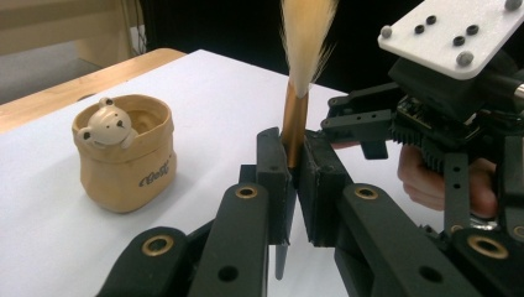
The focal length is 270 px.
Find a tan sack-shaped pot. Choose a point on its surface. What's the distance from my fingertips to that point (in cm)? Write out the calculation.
Where the fingertips would meet: at (285, 153), depth ≈ 11.2 cm
Tan sack-shaped pot: at (126, 154), depth ≈ 20.6 cm
Ahead = object depth - fingertip depth = 20.6 - 11.2 = 9.4 cm
Right of the fingertips ≈ -11.4 cm
Down from the fingertips ≈ 0.2 cm
Distance = √(ahead² + right² + down²) = √(9.4² + (-11.4)² + 0.2²) = 14.8 cm
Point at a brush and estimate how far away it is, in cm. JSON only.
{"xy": [295, 116], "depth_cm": 9.5}
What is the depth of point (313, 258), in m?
0.231
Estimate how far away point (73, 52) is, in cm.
204.1
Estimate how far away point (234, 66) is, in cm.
52.9
